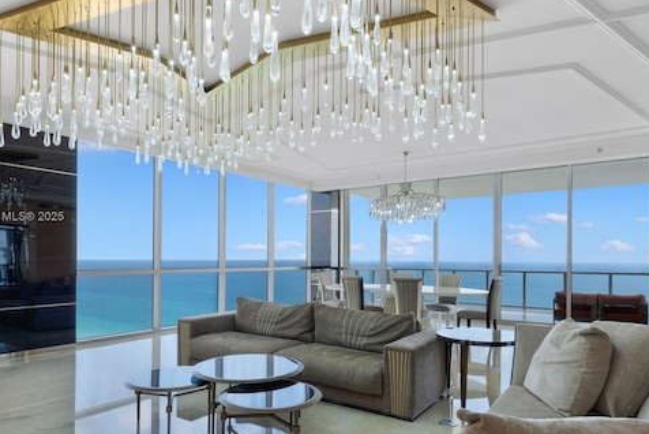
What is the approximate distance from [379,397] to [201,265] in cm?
523

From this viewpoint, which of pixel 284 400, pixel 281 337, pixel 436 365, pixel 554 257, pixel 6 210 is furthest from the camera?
pixel 554 257

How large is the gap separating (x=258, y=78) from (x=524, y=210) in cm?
562

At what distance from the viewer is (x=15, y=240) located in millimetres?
5573

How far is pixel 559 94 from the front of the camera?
4.85m

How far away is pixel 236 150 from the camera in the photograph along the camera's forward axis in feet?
18.9

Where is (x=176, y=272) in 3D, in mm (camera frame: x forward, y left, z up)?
(7525, 2350, -878)

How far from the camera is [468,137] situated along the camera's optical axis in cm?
667

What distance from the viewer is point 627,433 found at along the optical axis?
3.97ft

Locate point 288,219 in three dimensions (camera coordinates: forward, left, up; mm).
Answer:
(10166, 775, -44)

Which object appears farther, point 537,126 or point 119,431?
point 537,126

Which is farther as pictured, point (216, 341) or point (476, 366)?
point (476, 366)

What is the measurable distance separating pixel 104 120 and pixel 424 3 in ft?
13.4

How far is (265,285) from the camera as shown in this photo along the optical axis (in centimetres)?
936

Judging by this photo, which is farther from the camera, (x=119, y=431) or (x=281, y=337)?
(x=281, y=337)

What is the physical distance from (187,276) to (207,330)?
3463 millimetres

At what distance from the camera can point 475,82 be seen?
438cm

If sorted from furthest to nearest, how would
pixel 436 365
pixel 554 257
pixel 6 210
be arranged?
pixel 554 257 → pixel 6 210 → pixel 436 365

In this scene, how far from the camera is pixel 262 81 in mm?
4570

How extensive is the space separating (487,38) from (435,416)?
9.34ft

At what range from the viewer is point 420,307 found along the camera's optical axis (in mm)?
5725

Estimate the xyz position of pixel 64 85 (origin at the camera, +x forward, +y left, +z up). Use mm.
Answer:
(3805, 2083, 1055)

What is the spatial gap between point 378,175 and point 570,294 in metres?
3.94
